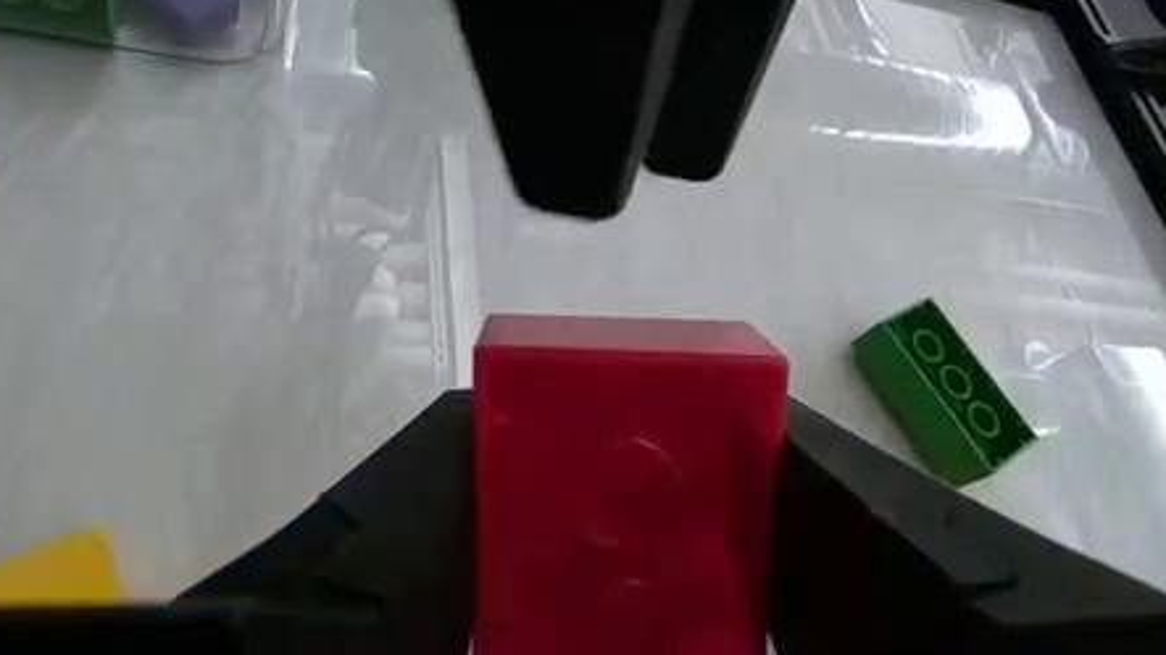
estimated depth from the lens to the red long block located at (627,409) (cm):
8.7
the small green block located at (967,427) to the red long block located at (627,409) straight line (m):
0.269
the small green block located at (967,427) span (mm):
65
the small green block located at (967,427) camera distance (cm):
30.6
